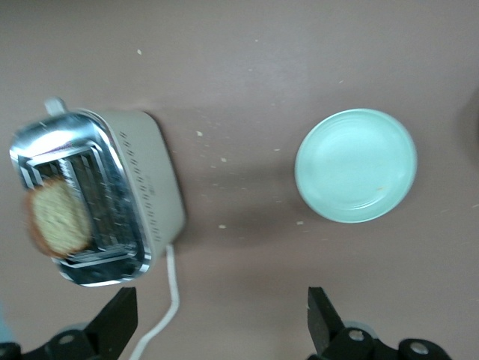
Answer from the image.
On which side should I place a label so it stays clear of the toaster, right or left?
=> right
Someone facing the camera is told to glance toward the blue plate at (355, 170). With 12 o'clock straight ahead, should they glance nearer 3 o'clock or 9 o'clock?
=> 9 o'clock
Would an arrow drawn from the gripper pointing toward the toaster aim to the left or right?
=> left
